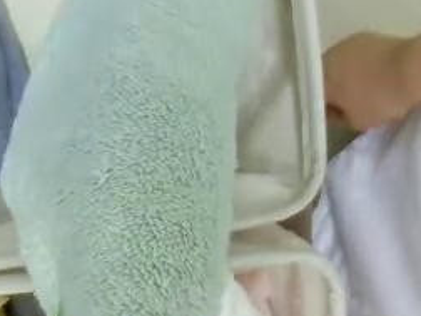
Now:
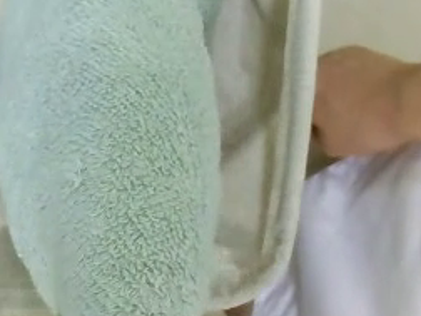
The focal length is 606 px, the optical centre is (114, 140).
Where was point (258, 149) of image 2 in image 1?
[289, 96]
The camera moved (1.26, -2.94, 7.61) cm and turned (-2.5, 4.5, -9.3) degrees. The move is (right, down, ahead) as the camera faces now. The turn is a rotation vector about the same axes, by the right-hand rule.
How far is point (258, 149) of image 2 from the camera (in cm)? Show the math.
Same point in image 1: (289, 96)
Lens distortion: too large to triangulate
Depth ≈ 27.7 cm
